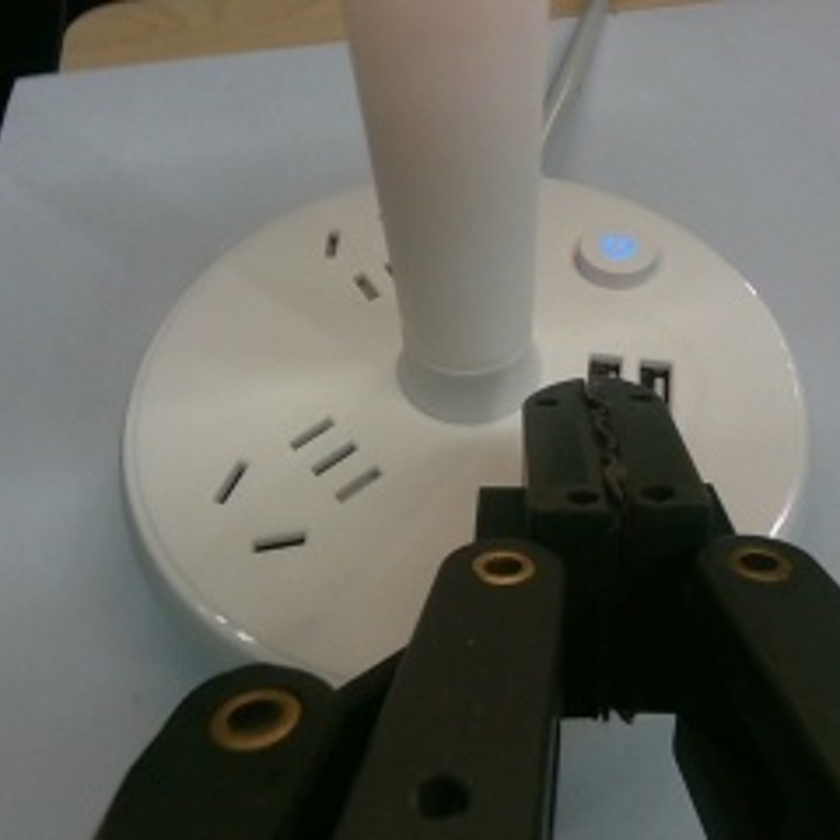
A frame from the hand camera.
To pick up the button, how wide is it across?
0.015m
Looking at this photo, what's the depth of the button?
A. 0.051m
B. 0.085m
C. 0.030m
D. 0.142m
D
